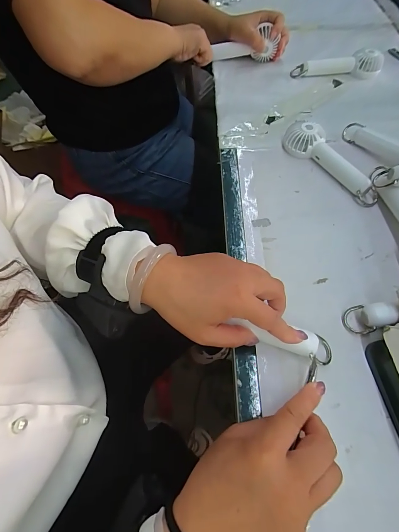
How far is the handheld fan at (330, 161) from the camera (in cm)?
40.2
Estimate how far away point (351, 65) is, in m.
0.510
